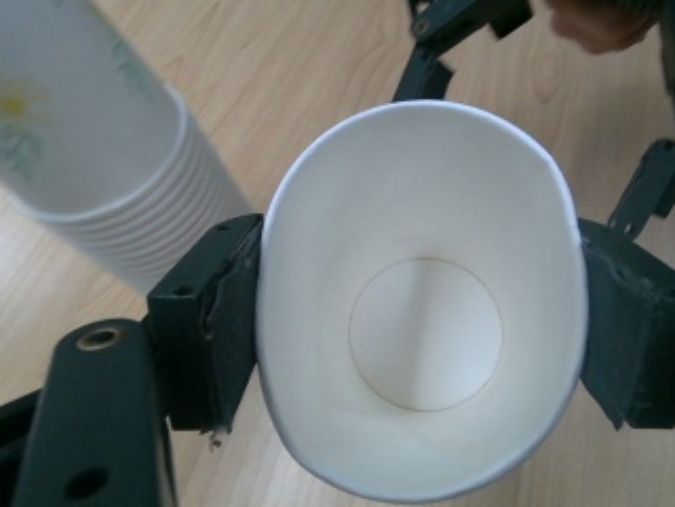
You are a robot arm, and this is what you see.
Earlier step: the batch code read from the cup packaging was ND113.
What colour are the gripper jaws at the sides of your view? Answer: Very dark green, almost black
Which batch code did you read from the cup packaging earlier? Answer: ND113
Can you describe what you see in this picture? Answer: A dark gripper is holding an empty white paper cup above a light wood-grain surface, with a stack of flower-patterned cups to the left and part of a hand at the top right.
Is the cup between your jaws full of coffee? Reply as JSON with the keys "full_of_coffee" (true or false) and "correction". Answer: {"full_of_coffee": false, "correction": "The cup between the jaws is empty."}
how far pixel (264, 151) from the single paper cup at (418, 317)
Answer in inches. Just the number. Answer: 8.1
